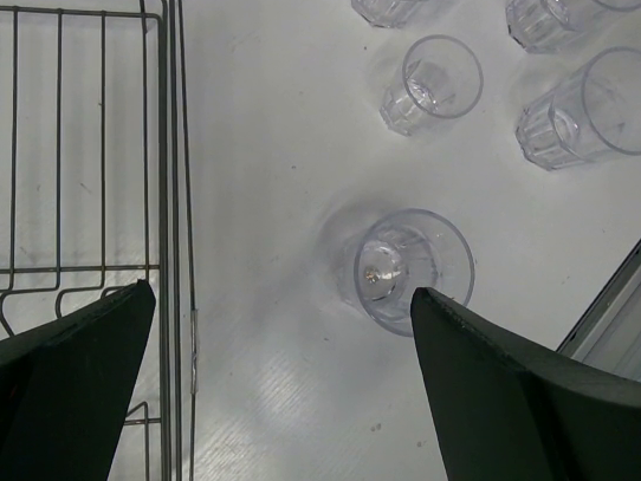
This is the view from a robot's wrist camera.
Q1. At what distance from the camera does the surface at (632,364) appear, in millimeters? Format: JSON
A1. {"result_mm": 438}

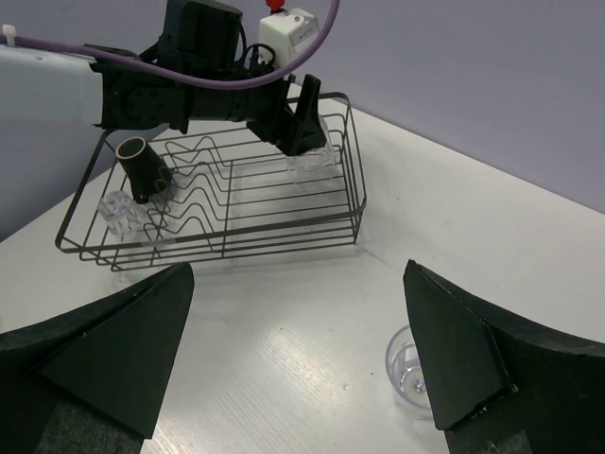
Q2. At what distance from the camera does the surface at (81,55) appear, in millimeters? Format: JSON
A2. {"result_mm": 327}

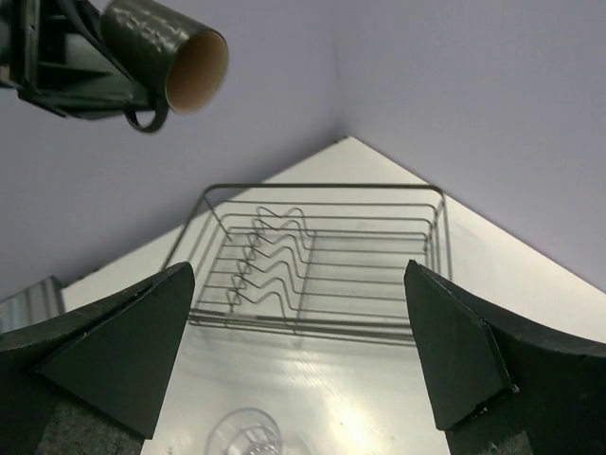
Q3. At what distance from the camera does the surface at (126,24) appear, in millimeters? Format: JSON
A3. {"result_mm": 266}

